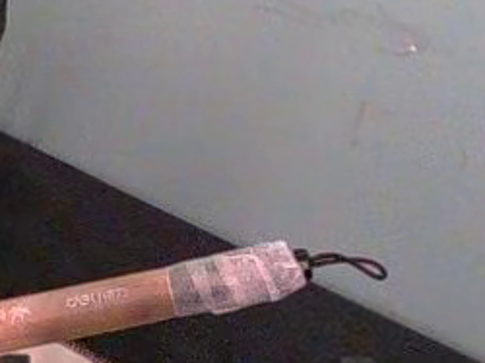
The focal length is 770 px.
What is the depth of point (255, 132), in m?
0.451
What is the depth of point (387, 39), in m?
0.412
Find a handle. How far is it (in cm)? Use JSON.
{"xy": [257, 274], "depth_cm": 18.8}
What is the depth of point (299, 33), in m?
0.424
